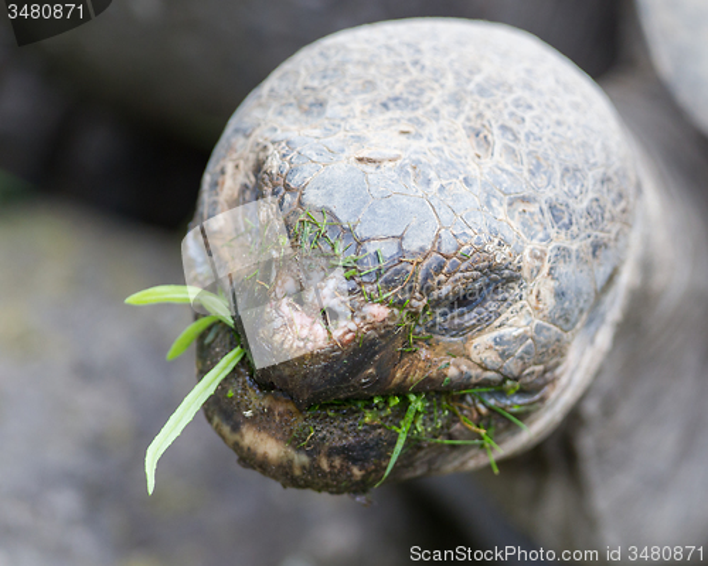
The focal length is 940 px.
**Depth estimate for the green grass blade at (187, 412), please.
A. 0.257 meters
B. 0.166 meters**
A.

